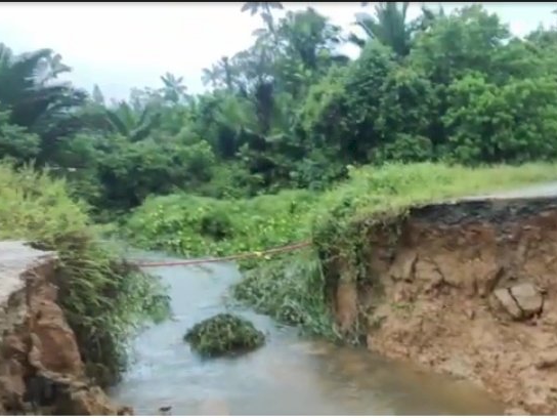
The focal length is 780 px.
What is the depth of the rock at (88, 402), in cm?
443.4
